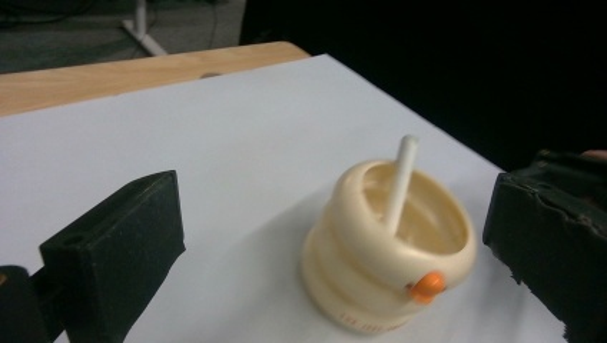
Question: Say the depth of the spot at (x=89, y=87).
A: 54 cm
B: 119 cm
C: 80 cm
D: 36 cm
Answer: D

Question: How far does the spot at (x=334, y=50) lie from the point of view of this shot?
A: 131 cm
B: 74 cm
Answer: A

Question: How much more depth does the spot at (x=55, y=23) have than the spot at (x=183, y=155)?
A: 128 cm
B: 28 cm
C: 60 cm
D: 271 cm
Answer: A

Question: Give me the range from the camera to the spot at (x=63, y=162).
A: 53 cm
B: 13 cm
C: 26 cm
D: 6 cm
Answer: C

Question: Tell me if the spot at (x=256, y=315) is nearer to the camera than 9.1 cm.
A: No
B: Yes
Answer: A

